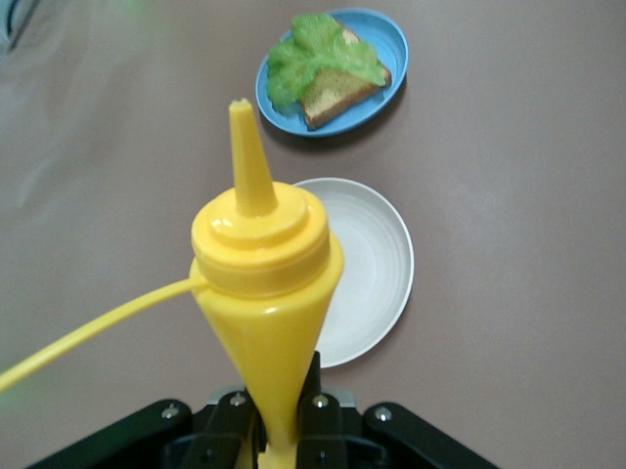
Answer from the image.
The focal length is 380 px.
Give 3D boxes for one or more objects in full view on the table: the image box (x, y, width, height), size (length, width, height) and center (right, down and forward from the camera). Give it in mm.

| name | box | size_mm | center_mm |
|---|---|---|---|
| blue plate | [256, 8, 152, 129] | [193, 149, 25] | [30, -196, 475] |

